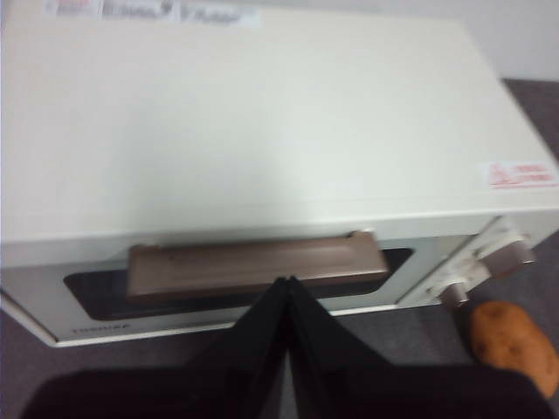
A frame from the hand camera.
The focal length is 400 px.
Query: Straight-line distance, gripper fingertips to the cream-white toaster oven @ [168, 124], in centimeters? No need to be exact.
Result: Something like 16cm.
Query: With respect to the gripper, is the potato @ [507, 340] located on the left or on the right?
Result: Should be right.
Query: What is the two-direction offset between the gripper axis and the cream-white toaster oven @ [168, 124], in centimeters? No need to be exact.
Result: You'd move 7cm to the left and 4cm up.
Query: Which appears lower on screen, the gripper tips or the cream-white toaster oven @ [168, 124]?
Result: In the photo, the gripper tips appear lower than the cream-white toaster oven @ [168, 124].
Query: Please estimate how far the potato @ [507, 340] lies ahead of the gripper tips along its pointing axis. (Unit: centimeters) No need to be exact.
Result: Approx. 19cm.
